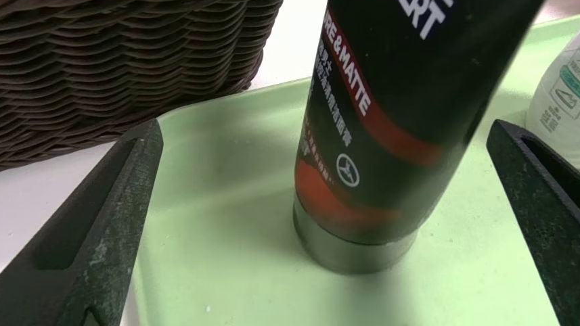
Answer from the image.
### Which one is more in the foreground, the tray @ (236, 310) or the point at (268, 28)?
The tray @ (236, 310).

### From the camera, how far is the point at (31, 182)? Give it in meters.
Around 0.182 m.

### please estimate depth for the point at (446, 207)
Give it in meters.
Around 0.177 m.

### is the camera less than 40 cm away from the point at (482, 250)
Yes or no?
Yes.

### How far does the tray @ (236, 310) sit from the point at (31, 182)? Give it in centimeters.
Around 10.5 cm.

